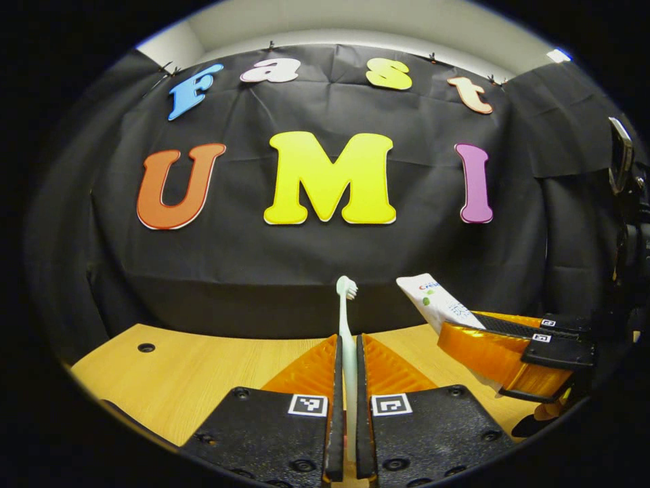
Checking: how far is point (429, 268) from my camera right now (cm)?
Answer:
52.5 cm from the camera.
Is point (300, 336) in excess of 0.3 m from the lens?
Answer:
yes
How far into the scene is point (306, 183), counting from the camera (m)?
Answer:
The depth is 0.501 m.
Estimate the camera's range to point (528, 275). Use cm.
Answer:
Approximately 47.7 cm.
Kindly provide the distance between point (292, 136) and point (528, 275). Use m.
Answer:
Estimated: 0.883 m.
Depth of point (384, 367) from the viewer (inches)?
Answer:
Looks like 3.6 in.
